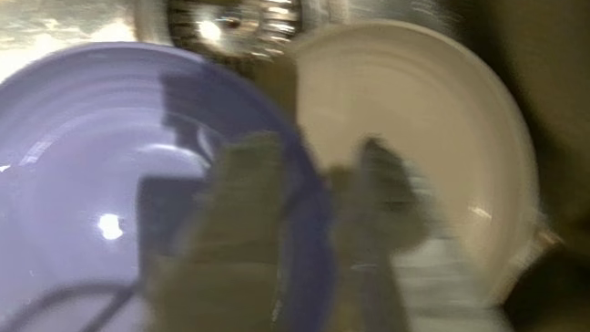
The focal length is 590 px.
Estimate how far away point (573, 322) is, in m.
0.340
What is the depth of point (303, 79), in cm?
31.9
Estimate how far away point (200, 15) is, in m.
0.306
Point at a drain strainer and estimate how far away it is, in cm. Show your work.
Location: (237, 25)
Edges: (138, 26), (326, 13)
Size in the image = √((326 - 138)² + (26 - 13)²) = 188 px
Actual size ≈ 10.1 cm
Depth = focal length · actual size / size in the image = 590 · 10.1 / 188 = 31.7 cm
